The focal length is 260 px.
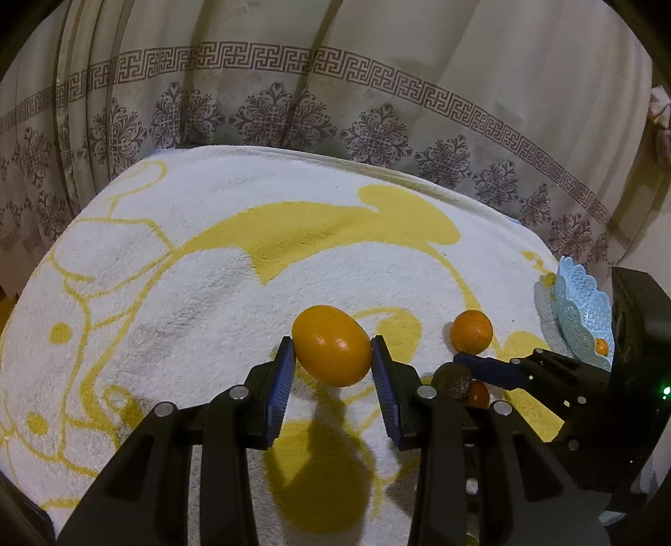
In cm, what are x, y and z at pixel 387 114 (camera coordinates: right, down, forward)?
(9.7, -28.6, 38.3)

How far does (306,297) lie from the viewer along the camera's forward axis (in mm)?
192

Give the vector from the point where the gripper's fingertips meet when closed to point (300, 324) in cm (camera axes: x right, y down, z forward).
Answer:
(-1.5, -1.3, -1.0)

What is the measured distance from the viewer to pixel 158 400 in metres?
0.111

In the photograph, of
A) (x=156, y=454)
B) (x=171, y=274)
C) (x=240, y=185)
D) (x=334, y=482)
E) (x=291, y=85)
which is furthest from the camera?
(x=291, y=85)

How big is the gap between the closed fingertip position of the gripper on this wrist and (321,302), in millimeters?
66

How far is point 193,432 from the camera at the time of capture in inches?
2.45

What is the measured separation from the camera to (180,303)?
0.510 feet

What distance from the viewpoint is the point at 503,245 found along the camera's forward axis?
34.6 cm

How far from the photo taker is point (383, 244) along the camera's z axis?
0.264m

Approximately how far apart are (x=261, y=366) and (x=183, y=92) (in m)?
0.466

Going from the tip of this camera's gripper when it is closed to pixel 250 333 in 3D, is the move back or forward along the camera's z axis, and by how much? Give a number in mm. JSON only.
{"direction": "forward", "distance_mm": 30}

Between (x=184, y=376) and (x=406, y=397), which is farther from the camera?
(x=184, y=376)

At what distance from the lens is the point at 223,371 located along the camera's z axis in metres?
0.138

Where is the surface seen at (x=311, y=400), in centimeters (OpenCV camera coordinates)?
(-1.3, 7.4, 14.2)

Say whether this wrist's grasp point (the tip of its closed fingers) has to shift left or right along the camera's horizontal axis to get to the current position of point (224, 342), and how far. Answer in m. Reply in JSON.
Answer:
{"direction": "left", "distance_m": 0.068}

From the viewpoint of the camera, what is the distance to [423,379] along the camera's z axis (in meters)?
0.172

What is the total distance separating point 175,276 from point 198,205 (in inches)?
3.69

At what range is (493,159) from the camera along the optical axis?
0.434 meters

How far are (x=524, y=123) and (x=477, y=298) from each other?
43.7 centimetres

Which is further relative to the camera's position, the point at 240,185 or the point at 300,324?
the point at 240,185

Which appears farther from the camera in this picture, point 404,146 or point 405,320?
point 404,146

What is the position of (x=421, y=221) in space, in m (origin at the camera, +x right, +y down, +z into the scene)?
(0.119, -0.075, 0.325)

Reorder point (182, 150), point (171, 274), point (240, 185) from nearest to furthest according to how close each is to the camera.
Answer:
1. point (171, 274)
2. point (240, 185)
3. point (182, 150)

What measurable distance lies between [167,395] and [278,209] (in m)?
0.194

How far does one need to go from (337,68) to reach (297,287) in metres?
0.341

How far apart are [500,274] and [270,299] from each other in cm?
29.4
